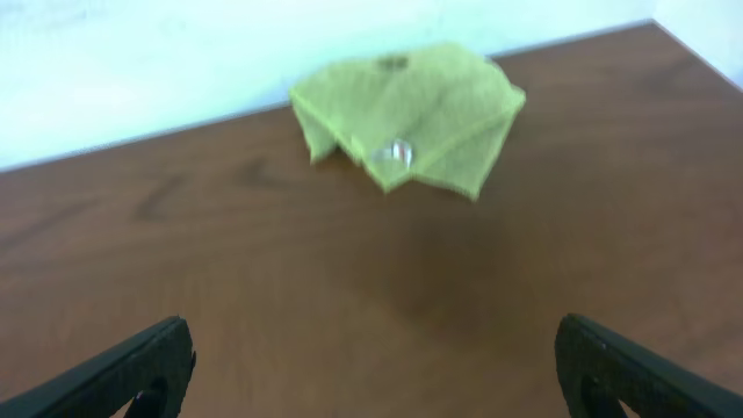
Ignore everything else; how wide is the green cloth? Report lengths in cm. Edge to edge, the green cloth spans 12.0 cm.
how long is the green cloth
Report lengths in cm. The estimate for the length of the green cloth is 19.2 cm.
